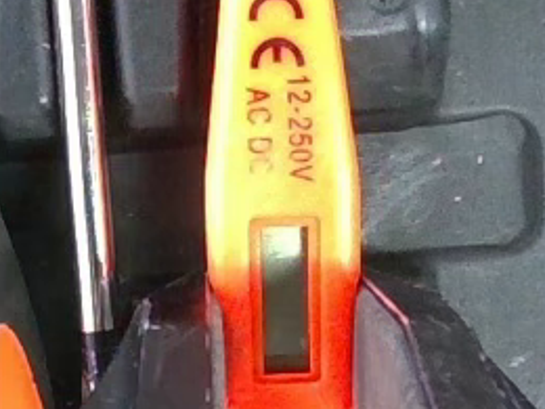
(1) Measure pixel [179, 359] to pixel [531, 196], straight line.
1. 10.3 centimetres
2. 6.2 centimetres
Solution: 2. 6.2 centimetres
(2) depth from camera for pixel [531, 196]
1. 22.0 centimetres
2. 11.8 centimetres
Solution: 2. 11.8 centimetres
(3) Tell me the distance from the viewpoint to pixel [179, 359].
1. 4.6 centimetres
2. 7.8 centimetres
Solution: 2. 7.8 centimetres
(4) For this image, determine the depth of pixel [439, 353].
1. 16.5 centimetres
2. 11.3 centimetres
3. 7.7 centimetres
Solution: 3. 7.7 centimetres
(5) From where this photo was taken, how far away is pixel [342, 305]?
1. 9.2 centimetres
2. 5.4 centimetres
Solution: 1. 9.2 centimetres
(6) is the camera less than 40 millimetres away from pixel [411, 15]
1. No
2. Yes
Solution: 1. No
